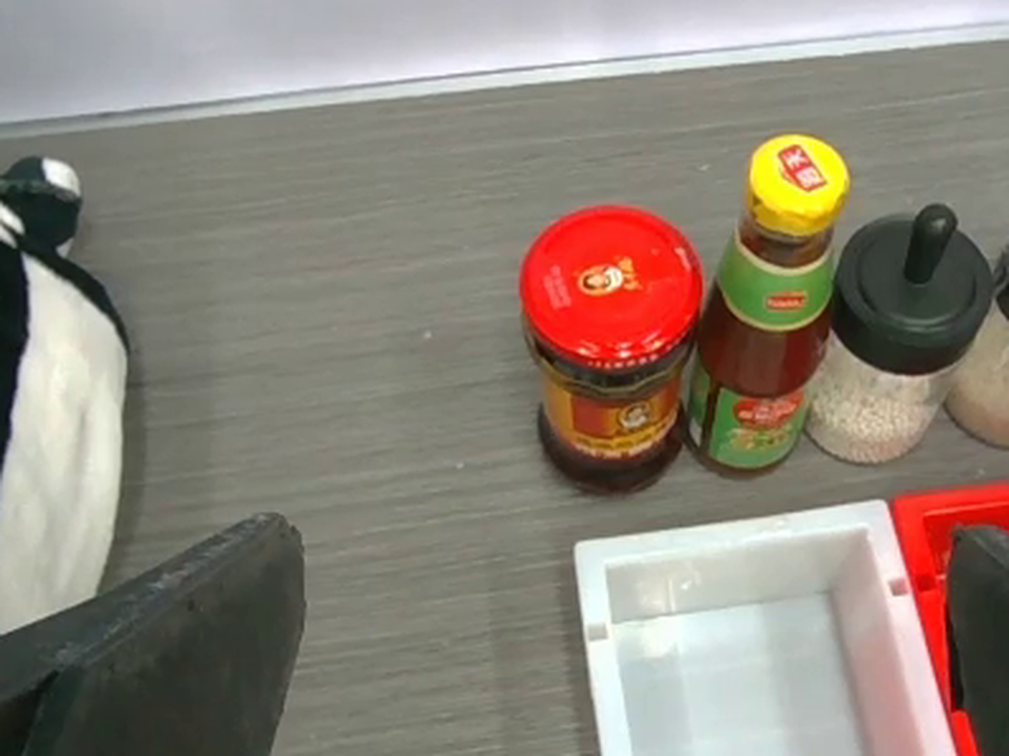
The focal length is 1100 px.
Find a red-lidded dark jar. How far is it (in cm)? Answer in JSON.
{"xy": [607, 265], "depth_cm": 39.4}
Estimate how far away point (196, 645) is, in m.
0.112
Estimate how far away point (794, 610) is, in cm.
47.3
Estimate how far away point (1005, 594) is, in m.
0.124
